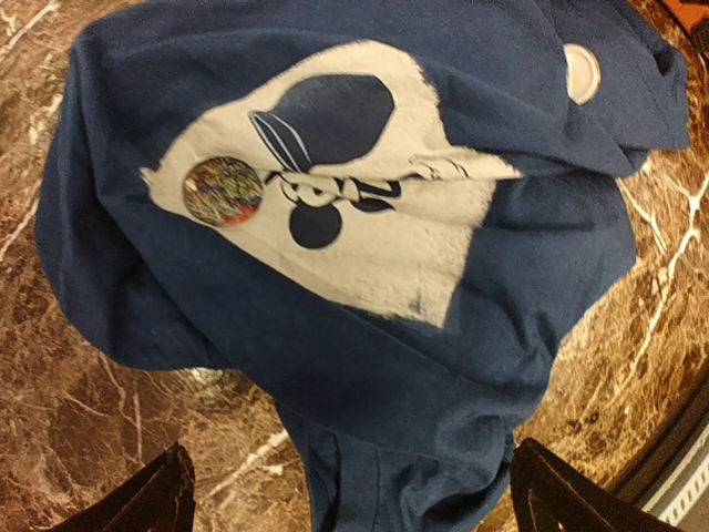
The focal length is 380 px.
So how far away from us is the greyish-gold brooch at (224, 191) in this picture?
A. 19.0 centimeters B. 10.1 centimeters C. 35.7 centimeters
A
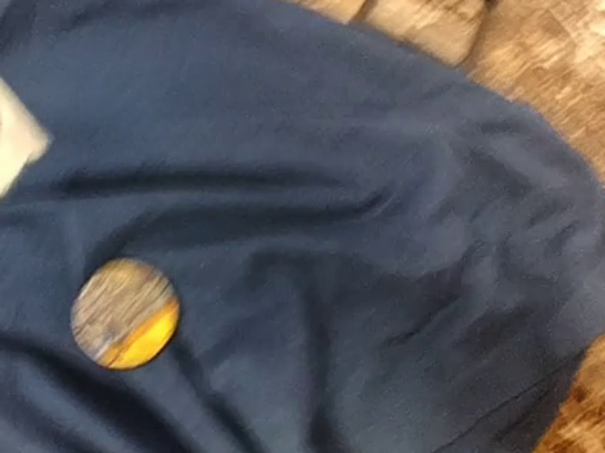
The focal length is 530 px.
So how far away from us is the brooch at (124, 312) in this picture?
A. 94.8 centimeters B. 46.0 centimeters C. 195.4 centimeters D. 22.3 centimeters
D
